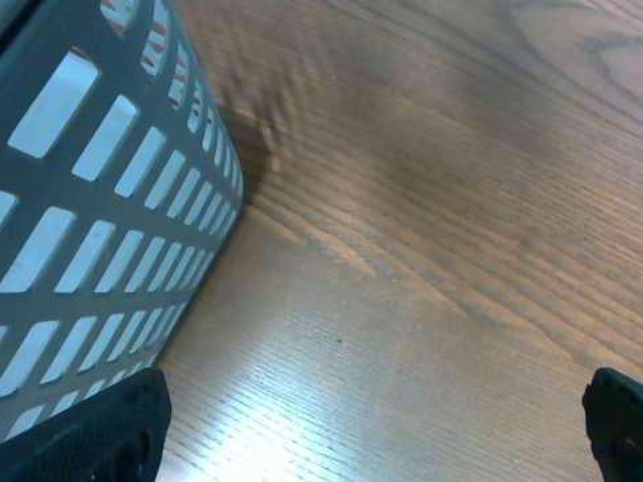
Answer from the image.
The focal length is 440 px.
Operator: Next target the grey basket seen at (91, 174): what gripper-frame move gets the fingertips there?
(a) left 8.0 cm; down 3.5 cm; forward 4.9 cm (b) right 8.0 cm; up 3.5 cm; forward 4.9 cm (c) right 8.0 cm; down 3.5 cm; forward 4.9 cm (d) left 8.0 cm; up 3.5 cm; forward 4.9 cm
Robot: d
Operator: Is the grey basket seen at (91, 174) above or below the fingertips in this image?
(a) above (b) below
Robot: a
